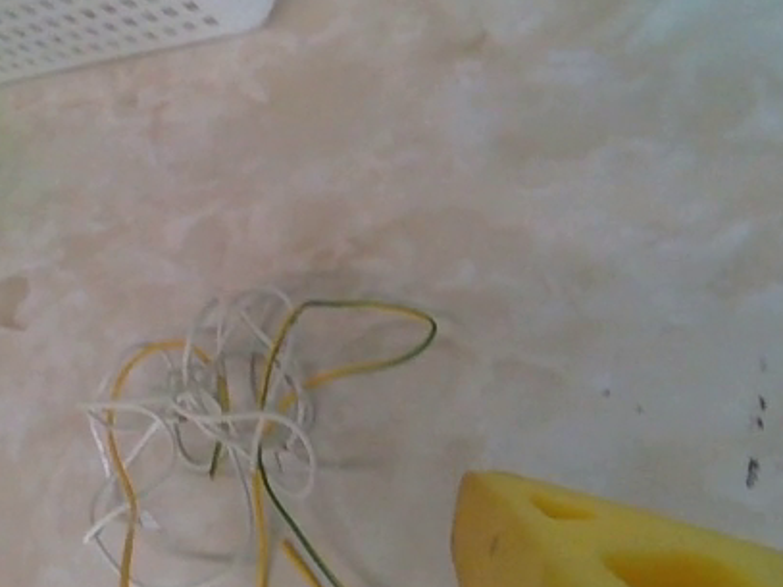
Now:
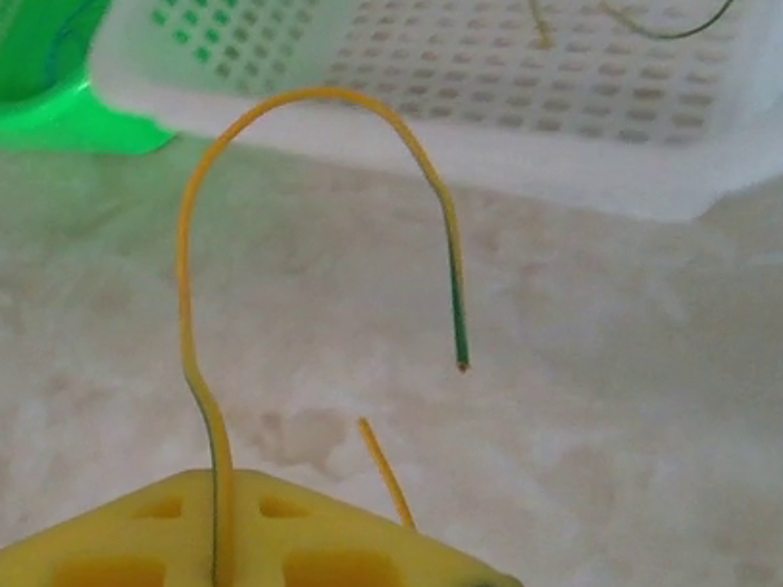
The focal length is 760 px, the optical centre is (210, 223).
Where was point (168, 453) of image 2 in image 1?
out of view
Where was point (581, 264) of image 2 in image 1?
[195, 90]
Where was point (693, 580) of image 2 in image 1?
[282, 282]
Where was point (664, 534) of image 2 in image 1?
[262, 257]
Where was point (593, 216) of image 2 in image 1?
[202, 53]
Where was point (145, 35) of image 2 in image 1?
out of view
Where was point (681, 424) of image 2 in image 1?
[268, 173]
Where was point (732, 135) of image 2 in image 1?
out of view
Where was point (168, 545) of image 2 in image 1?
on the gripper
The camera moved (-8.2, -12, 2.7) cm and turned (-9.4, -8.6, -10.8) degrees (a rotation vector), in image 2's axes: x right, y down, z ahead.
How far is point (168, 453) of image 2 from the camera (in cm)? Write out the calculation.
In image 1: out of view, so can't triangulate
Depth by eye: about 34.3 cm
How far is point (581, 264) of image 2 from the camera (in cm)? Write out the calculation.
In image 1: (195, 90)
Lens distortion: small
Without the rotation = (195, 90) rotated by (9.4, 8.6, 10.8) degrees = (350, -35)
Parallax in y = -35 - 264 = -299 px
Pixels from centre = -35 - 223 = -258 px
Depth = (focal length * move down - pixels from centre * move ahead) / parallax = (760 * (-12) - (-258) * 2.7) / (-299) = (-9120 - (-696.6)) / (-299) = -8423.4 / (-299) = 28.2 cm
